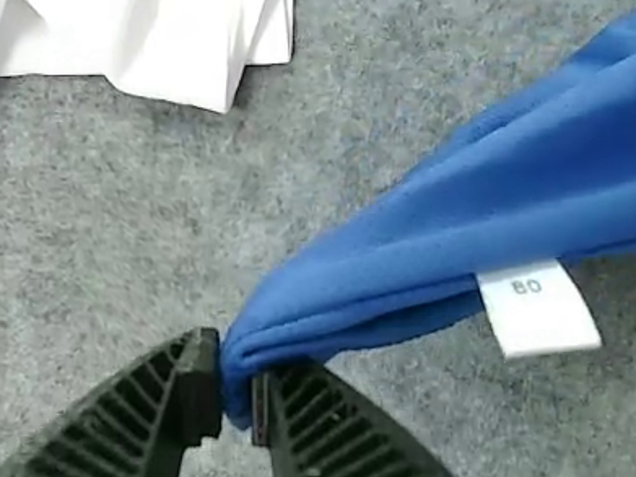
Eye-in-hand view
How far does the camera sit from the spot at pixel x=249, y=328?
It's about 12.8 centimetres away.

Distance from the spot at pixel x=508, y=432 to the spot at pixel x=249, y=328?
I get 10.8 centimetres.

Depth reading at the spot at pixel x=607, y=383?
Approximately 20.6 centimetres.

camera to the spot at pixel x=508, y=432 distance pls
The camera is 20.8 centimetres from the spot at pixel x=508, y=432.

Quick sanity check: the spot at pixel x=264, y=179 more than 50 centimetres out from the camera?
No.

